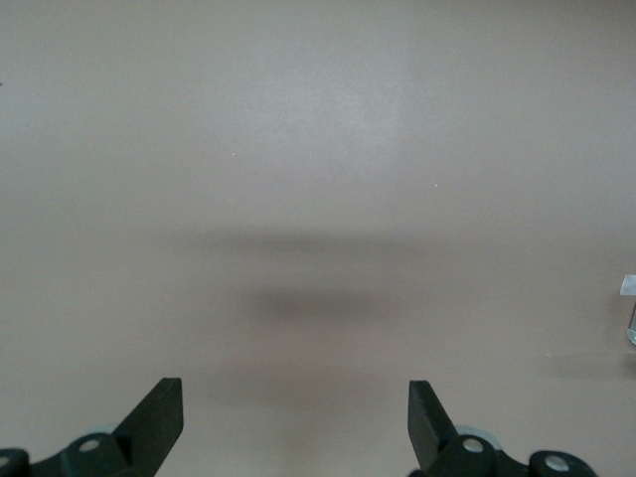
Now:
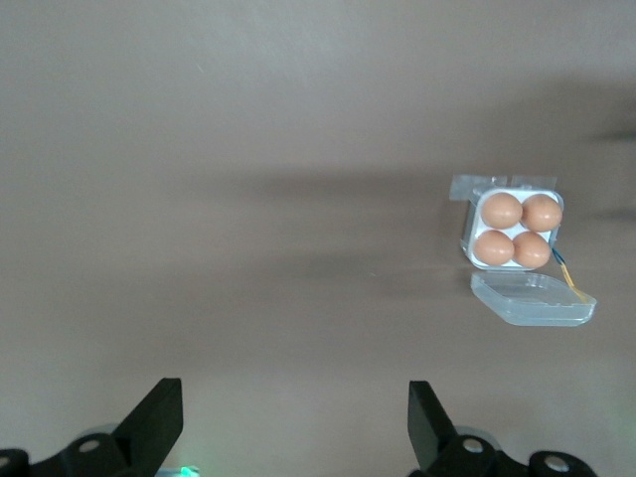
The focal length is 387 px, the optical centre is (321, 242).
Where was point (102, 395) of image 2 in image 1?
[294, 453]
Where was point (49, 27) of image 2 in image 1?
[329, 154]
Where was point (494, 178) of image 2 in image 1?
out of view
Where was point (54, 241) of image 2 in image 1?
[289, 314]
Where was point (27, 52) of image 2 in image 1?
[309, 171]
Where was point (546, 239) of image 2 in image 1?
out of view
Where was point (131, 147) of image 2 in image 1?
[369, 242]
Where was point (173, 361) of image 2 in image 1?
[363, 425]
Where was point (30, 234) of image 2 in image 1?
[272, 306]
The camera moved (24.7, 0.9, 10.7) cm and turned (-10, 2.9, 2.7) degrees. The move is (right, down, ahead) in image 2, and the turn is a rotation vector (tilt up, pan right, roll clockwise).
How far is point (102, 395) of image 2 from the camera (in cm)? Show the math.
In image 1: (294, 453)
Lens distortion: small
Without the rotation = (294, 453) rotated by (10, -2.9, -2.7) degrees = (285, 374)
Parallax in x = 285 - 102 = 183 px
Pixels from centre = 285 - 321 = -36 px
Depth = (focal length × move right - pixels from centre × move ahead) / parallax = (387 × 24.7 - (-36) × 10.7) / 183 = (9558.9 - (-385.2)) / 183 = 9944.1 / 183 = 54.3 cm
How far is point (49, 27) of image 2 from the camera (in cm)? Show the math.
In image 1: (329, 154)
Lens distortion: small
Without the rotation = (329, 154) rotated by (10, -2.9, -2.7) degrees = (303, 79)
Parallax in x = 303 - 49 = 254 px
Pixels from centre = 303 - 321 = -18 px
Depth = (focal length × move right - pixels from centre × move ahead) / parallax = (387 × 24.7 - (-18) × 10.7) / 254 = (9558.9 - (-192.6)) / 254 = 9751.5 / 254 = 38.4 cm
